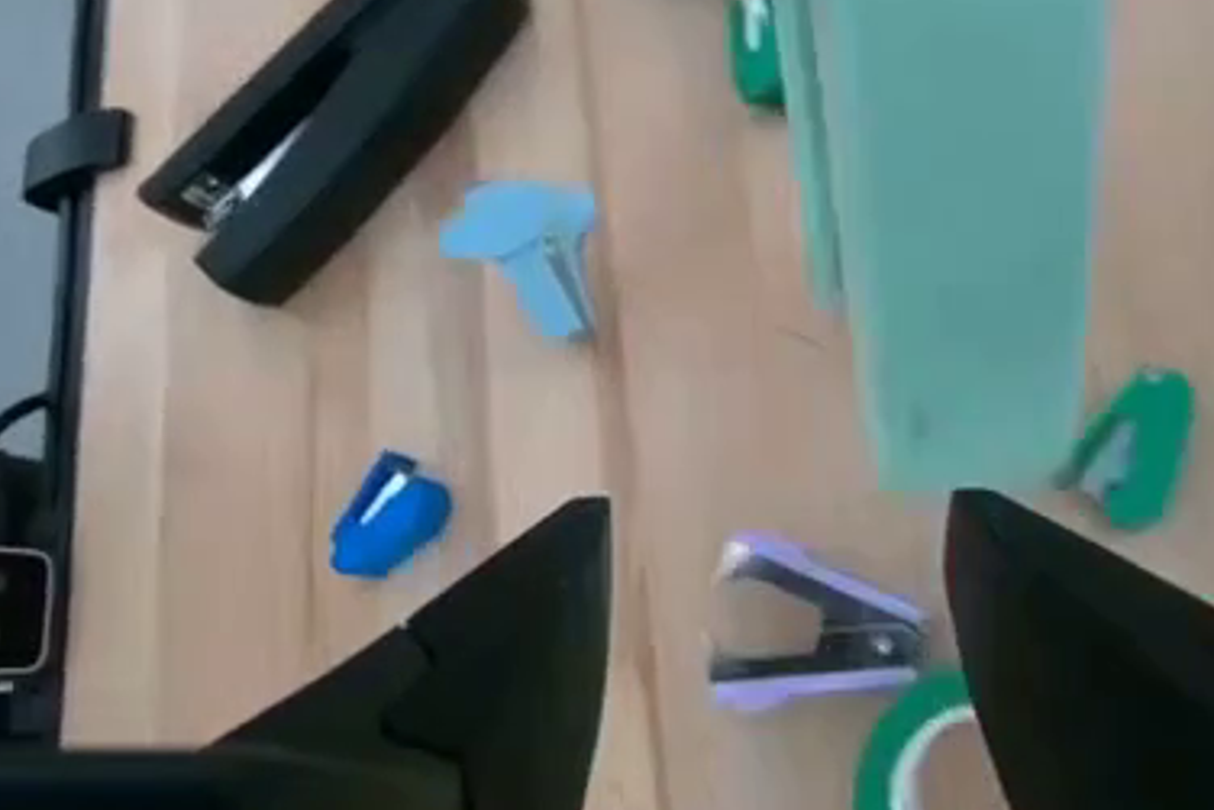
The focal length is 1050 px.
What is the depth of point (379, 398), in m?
0.354
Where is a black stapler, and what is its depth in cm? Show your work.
Pixel: (308, 143)
Endpoints: (290, 43), (409, 166)
Apparent size = √((409 − 290)² + (166 − 43)²) = 171 px
Physical size ≈ 5.8 cm
Distance from the camera = focal length × physical size / apparent size = 1050 × 5.8 / 171 = 35.6 cm
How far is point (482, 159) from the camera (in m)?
0.362
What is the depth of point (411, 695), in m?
0.064
